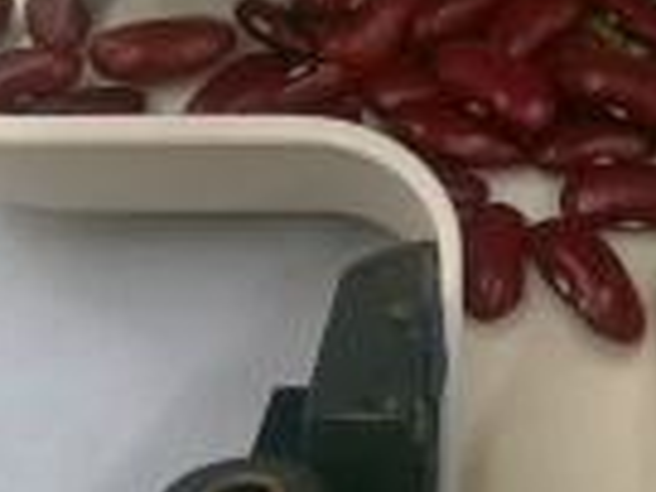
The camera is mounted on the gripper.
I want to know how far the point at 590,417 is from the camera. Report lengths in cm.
Maybe 9.6cm.
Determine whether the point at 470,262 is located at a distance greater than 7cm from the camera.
yes
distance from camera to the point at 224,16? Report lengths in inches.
Roughly 5.2in from the viewpoint.
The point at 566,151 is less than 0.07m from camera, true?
no
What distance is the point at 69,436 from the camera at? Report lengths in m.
I'd say 0.125m.
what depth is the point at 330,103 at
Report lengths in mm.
121mm from the camera.
